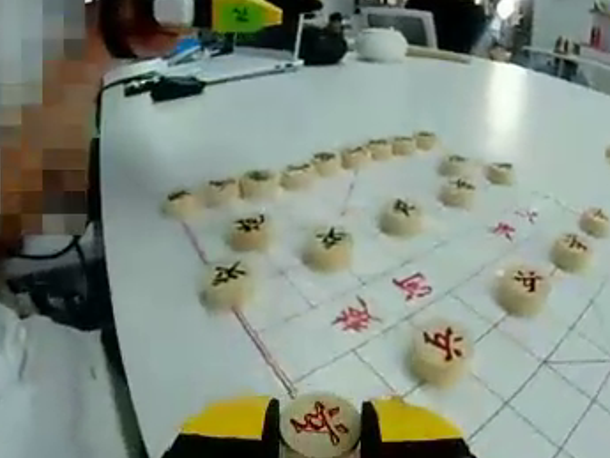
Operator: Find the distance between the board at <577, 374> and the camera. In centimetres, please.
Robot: 12.5 centimetres.
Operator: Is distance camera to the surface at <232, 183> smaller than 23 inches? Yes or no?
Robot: Yes.
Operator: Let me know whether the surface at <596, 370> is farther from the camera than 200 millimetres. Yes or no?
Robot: No.
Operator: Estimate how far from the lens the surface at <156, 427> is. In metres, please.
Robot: 0.123 metres.
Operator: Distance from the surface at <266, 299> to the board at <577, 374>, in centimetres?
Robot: 15.5 centimetres.
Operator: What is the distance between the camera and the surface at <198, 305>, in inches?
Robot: 7.1 inches.
